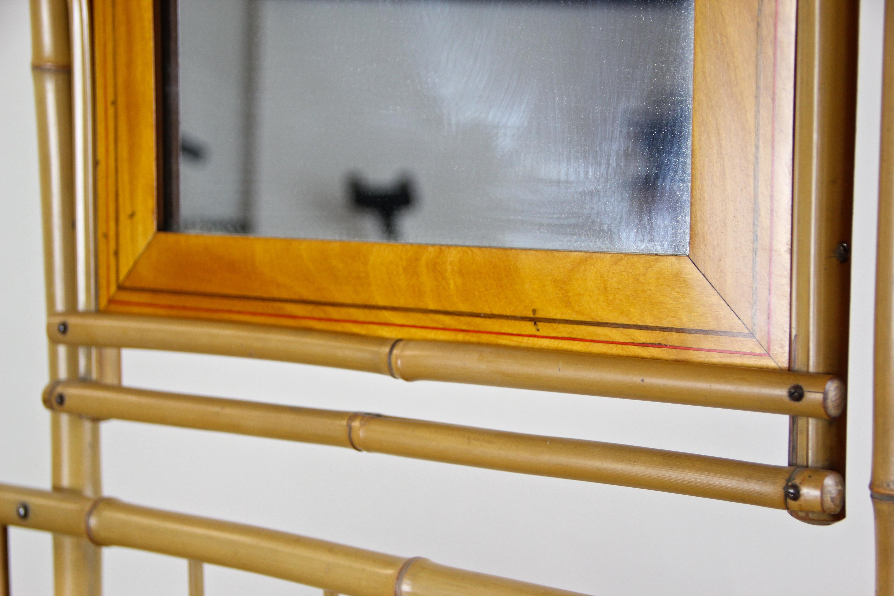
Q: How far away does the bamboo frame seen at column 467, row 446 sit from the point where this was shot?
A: 655 millimetres.
